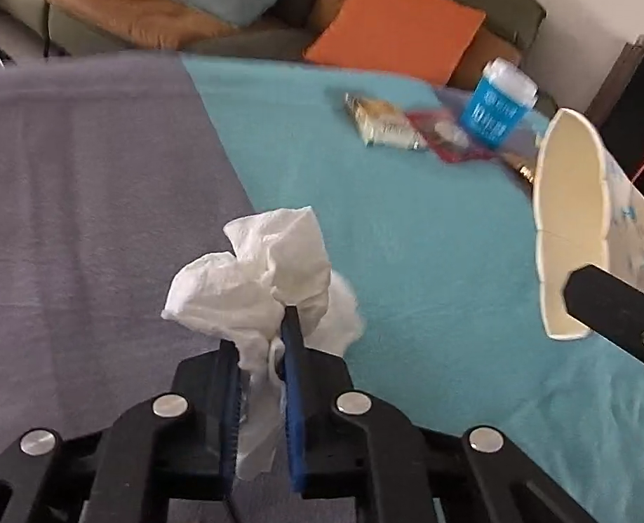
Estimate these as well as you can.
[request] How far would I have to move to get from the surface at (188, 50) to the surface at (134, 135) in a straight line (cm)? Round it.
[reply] About 96 centimetres
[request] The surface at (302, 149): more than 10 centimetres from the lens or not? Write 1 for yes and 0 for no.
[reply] 1
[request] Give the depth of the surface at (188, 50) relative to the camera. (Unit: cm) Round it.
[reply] About 99 centimetres
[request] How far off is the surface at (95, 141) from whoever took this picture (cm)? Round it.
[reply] About 18 centimetres
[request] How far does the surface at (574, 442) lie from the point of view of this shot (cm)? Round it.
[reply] About 19 centimetres
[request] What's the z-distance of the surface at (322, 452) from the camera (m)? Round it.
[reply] About 0.07 metres
